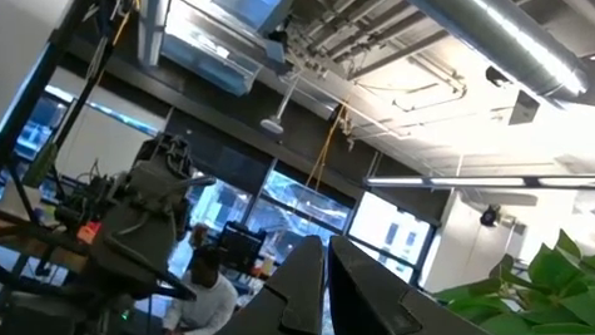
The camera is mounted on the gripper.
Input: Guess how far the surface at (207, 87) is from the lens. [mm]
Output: Along the camera's viewing axis, the surface at (207, 87) is 4846 millimetres out.
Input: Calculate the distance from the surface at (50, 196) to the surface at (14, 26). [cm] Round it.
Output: The surface at (50, 196) and the surface at (14, 26) sit about 258 centimetres from each other.
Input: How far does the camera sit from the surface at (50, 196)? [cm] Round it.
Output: From where the picture was taken, the surface at (50, 196) is about 174 centimetres away.
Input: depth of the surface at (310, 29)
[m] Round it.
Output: In this image, the depth of the surface at (310, 29) is roughly 3.64 metres.
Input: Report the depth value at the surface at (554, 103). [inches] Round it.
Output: The range from the camera to the surface at (554, 103) is 97 inches.
